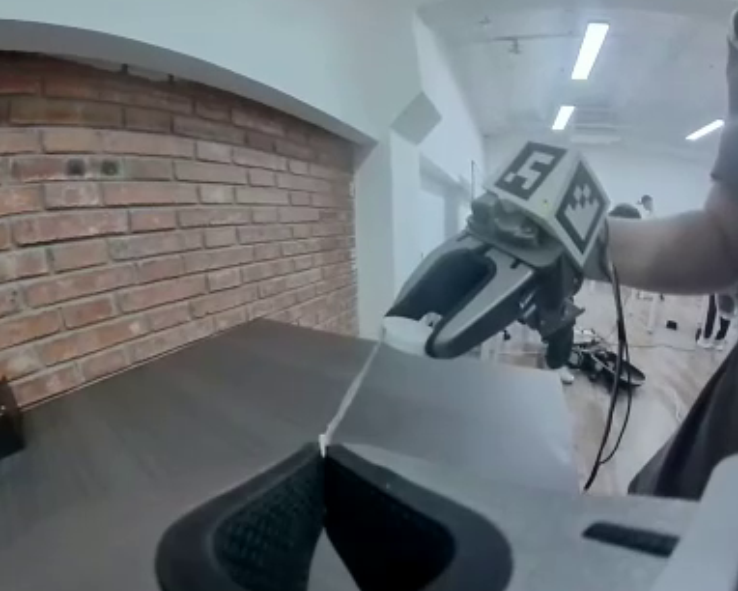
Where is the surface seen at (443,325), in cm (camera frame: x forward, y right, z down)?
(22.0, 5.6, 2.2)

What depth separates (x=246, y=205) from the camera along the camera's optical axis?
2.645 ft

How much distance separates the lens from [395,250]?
55.04 inches

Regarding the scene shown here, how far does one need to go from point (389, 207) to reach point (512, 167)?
1.170 meters

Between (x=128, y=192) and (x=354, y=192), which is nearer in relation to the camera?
(x=128, y=192)

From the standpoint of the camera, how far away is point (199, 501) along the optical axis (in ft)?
0.795

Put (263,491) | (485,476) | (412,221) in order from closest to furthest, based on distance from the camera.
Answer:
1. (263,491)
2. (485,476)
3. (412,221)

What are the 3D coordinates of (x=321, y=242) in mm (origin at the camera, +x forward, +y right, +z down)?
(1185, -193, -222)

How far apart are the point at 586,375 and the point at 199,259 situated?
3.015 metres

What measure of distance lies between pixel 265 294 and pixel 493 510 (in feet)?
2.743

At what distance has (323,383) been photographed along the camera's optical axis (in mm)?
518

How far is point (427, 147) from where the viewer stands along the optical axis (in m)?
2.028

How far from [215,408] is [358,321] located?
1136 millimetres

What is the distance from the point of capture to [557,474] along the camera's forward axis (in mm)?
308

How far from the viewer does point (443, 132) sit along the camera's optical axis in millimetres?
2524

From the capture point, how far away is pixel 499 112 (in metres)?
4.001

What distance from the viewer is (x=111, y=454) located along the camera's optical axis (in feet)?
0.893

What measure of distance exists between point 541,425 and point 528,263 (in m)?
0.324

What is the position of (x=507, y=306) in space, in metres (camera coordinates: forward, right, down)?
(0.213, 0.104, 0.007)

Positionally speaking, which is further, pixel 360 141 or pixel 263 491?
pixel 360 141

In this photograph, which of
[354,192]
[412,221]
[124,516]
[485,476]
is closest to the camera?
[124,516]

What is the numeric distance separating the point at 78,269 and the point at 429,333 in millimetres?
644

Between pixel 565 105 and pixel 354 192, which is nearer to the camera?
pixel 354 192
